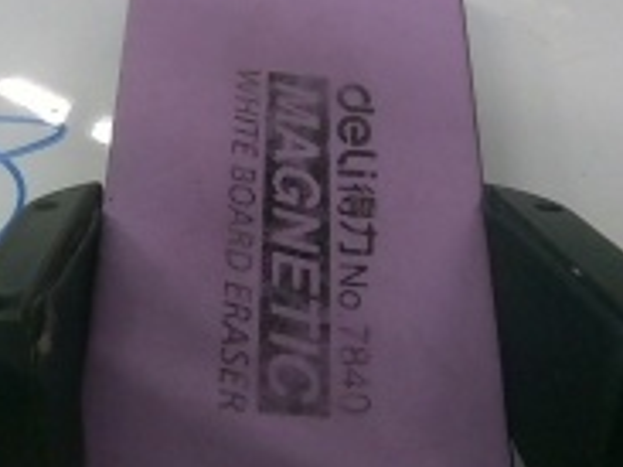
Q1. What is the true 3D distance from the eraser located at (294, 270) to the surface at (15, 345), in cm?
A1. 3.2 cm.

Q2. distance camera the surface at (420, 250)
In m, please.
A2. 0.085 m.

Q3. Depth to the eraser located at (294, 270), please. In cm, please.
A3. 8.3 cm.

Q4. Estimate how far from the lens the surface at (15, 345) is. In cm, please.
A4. 6.3 cm.

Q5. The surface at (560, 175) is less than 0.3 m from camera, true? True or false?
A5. True.

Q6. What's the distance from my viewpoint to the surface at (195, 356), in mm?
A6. 80 mm.

